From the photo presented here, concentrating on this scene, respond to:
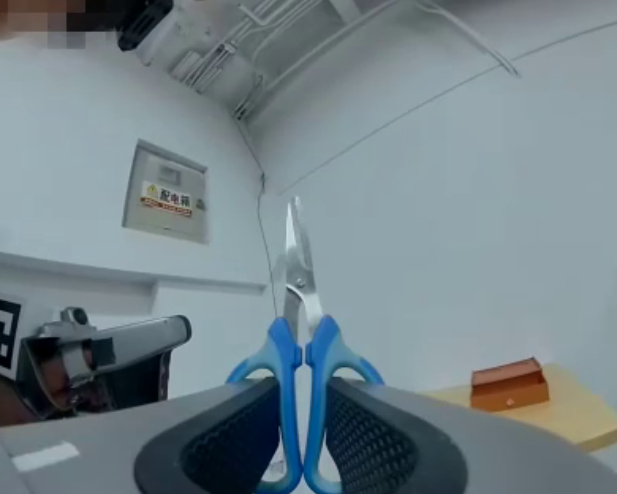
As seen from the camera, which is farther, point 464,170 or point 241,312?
point 241,312

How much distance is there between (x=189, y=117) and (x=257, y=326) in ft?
4.94

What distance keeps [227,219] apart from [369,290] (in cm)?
93.4

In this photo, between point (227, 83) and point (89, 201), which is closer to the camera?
point (89, 201)

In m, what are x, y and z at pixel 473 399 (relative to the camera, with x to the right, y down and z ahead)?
(0.563, 0.507, 0.620)

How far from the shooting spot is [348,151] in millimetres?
1431

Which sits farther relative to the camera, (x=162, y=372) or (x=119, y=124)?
(x=119, y=124)

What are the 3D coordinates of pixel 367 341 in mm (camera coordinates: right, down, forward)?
(303, 476, 1136)

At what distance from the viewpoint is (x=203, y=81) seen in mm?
1611

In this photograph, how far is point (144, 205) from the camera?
1.04 meters

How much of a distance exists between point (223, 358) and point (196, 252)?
1.856ft

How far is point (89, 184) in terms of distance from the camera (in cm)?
82.3

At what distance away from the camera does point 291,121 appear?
5.870ft

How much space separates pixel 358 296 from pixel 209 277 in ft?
2.56

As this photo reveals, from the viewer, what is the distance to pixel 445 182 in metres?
1.06

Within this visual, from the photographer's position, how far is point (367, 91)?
1423mm

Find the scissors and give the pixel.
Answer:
(298, 336)

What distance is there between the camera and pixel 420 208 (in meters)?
1.12
